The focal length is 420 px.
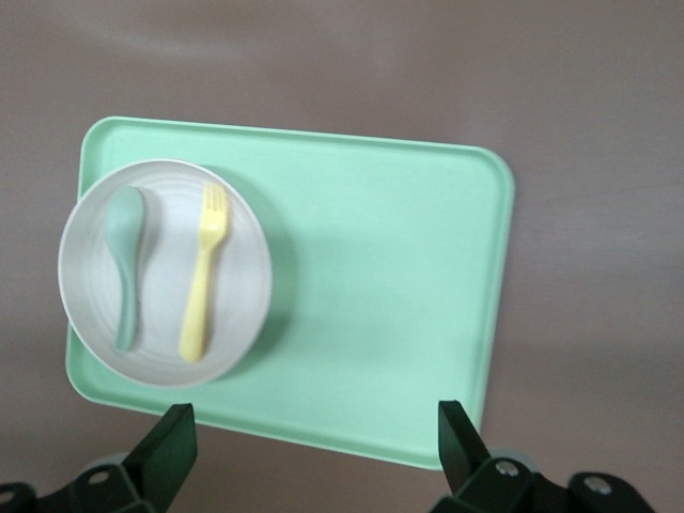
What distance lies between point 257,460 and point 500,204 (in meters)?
0.307

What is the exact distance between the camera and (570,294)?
0.328 metres

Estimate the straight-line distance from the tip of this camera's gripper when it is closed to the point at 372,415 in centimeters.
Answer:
20.6

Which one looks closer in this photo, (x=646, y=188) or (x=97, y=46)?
(x=646, y=188)

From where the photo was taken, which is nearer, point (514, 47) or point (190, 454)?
point (190, 454)

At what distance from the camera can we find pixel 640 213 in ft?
1.041

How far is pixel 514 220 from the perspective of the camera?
33.2 centimetres

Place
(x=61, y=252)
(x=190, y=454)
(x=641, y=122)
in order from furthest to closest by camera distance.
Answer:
(x=61, y=252) > (x=641, y=122) > (x=190, y=454)

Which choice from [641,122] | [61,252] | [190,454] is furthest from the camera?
[61,252]

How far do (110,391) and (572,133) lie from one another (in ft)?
1.535

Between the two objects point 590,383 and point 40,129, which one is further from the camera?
point 40,129

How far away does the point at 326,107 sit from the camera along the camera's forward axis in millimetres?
351

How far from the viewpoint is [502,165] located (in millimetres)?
321

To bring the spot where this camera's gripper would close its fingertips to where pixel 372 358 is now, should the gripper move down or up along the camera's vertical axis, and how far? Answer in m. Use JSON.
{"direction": "down", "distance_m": 0.025}

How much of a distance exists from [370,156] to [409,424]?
228 mm

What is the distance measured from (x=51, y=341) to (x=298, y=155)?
1.001 ft

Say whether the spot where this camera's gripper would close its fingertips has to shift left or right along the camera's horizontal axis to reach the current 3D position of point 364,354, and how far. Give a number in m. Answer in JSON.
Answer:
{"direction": "right", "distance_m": 0.028}

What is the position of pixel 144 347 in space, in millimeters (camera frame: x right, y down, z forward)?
(-182, 82, 375)

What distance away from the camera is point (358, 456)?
35.8 centimetres

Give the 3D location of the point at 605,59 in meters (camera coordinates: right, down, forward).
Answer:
(0.202, -0.154, 0.317)

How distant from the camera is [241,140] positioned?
361mm

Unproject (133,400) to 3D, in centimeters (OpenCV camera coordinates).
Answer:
(-20.0, 13.5, 38.9)

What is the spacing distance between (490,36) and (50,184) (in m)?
0.420

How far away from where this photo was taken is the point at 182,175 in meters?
0.357

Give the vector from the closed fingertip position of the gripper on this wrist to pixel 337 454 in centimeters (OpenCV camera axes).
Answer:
(0.4, 11.3, 19.8)

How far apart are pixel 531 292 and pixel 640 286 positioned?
0.267 ft

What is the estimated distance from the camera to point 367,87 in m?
0.345
